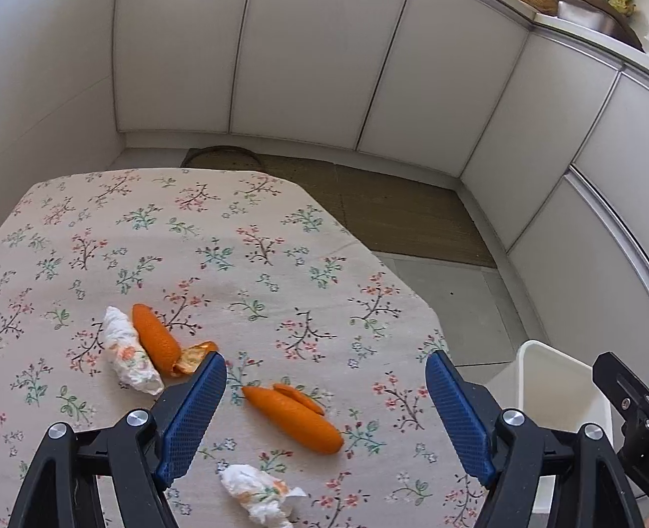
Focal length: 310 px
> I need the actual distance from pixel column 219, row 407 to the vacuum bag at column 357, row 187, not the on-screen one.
This photo doesn't show any vacuum bag.
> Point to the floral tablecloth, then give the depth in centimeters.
column 238, row 230, 33.2 cm
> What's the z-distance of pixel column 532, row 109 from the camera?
Around 63.2 cm.
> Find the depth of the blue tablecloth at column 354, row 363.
The camera can't see the blue tablecloth from here.
